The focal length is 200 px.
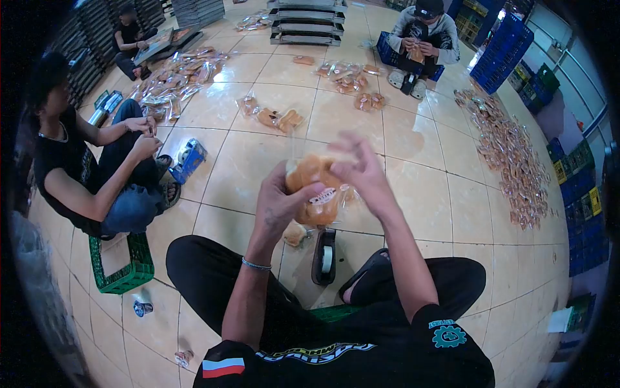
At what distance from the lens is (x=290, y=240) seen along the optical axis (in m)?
0.723

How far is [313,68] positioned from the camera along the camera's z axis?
3.776ft

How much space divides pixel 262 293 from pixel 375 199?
0.799ft

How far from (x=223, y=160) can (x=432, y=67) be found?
58.54 inches

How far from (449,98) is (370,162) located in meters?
1.579

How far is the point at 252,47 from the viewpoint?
1.282 m

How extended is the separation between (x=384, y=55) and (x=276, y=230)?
5.483 ft

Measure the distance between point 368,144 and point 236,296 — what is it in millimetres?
339

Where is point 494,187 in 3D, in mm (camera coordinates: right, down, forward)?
(1280, -27, 989)

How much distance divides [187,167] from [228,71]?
81.6 cm

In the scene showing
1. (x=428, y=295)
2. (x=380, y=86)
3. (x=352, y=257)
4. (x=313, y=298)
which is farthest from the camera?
(x=380, y=86)

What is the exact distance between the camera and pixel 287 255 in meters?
0.724

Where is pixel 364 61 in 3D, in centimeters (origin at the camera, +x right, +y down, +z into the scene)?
(37.1, -99.8, 126.5)

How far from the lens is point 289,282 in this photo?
0.677 meters

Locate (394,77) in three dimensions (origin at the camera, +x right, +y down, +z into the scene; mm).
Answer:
(566, -820, 1185)

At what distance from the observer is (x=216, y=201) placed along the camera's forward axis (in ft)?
2.497

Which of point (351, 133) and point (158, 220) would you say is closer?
point (351, 133)

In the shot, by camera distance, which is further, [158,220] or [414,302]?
[158,220]

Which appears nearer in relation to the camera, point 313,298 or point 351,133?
point 351,133

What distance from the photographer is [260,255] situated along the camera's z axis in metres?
0.287

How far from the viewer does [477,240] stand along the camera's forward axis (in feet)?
2.702

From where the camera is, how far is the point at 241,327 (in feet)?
0.857

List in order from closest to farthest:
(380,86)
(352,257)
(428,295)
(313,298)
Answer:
(428,295), (313,298), (352,257), (380,86)
